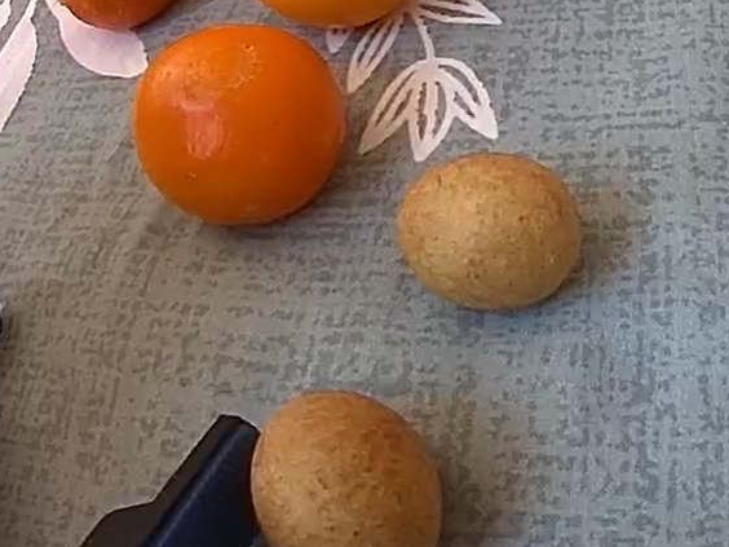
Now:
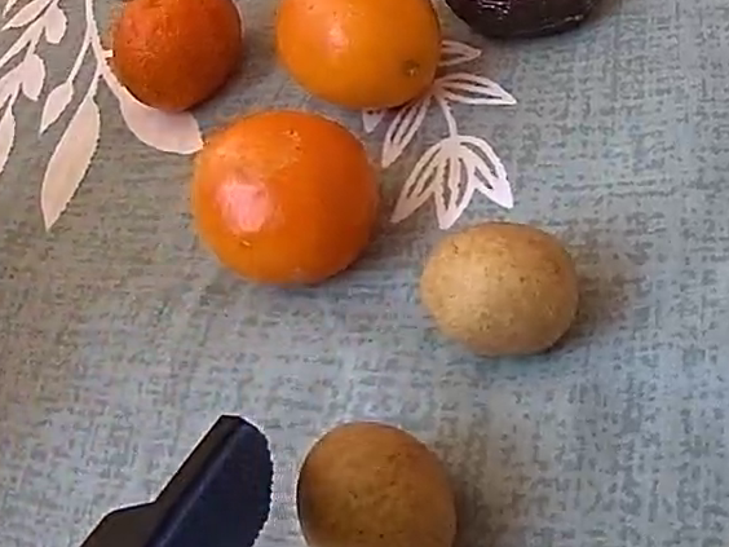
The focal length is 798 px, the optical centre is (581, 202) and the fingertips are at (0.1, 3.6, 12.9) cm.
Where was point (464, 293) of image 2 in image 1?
[450, 235]
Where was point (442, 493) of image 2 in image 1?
[427, 476]
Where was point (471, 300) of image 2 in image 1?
[458, 243]
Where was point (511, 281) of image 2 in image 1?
[508, 220]
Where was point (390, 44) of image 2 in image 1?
out of view
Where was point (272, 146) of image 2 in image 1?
[224, 63]
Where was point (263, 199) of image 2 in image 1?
[212, 123]
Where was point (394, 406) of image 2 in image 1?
[363, 368]
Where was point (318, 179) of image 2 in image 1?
[276, 102]
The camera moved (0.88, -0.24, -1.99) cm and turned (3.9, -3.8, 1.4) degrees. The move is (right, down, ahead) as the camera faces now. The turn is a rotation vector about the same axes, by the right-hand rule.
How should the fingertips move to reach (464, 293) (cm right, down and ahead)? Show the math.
In image 1: (450, 235)
Lens distortion: small
With the camera's turn undone = (450, 235) rotated by (-3.9, 3.8, -1.4) degrees = (505, 292)
Shift in x = 505 - 464 = 41 px
Pixels from centre = 505 - 581 = -76 px
Depth = (focal length × move right - pixels from centre × move ahead) / shift = (798 × 0.88 - (-76) × (-1.99)) / 41 = (702.24 - 151.24) / 41 = 551 / 41 = 13.4 cm
Right of the camera = (x - centre x) × depth / focal length = (464 - 581) × 13.4 / 798 = -2.0 cm
Down from the camera = (y - centre y) × depth / focal length = (293 - 202) × 13.4 / 798 = 1.5 cm
Offset = (right, down, depth) - fingertips = (-2.0, 1.5, 13.4) - (0.1, 3.6, 12.9) = (-2.1, -2.1, 0.5) cm
If I closed now, would that point be between the fingertips? no
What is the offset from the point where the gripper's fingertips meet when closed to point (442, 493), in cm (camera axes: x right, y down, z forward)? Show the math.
In image 1: (427, 476)
Lens distortion: noticeable, but triangulation still works here
With the camera's turn undone = (427, 476) rotated by (-3.9, 3.8, -1.4) degrees = (485, 538)
Shift in y = 538 - 493 = 45 px
Pixels from centre = 538 - 202 = 336 px
Depth = (focal length × move down - pixels from centre × move ahead) / shift = (798 × (-0.24) - 336 × (-1.99)) / 45 = (-191.52 - (-668.64)) / 45 = 477.12 / 45 = 10.6 cm
Right of the camera ≈ -2.0 cm
Down from the camera ≈ 4.1 cm
Offset = (right, down, depth) - fingertips = (-2.0, 4.1, 10.6) - (0.1, 3.6, 12.9) = (-2.1, 0.5, -2.3) cm
If I closed now, would that point be between the fingertips? maybe
